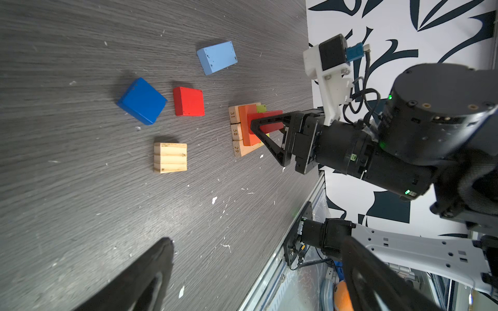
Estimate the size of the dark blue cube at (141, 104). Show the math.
Actual size ≈ 3.1 cm
Endpoints: (133, 115), (154, 88)
Size in pixels = √((154 − 133)² + (115 − 88)²) = 34 px
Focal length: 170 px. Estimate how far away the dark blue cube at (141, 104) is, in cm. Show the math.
Distance = focal length × actual size / size in pixels = 170 × 3.1 / 34 = 15.5 cm
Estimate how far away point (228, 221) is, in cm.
27.3
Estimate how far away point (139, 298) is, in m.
0.076
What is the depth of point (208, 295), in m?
0.240
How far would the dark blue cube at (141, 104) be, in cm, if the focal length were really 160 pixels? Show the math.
Distance = focal length × actual size / size in pixels = 160 × 3.1 / 34 = 14.6 cm
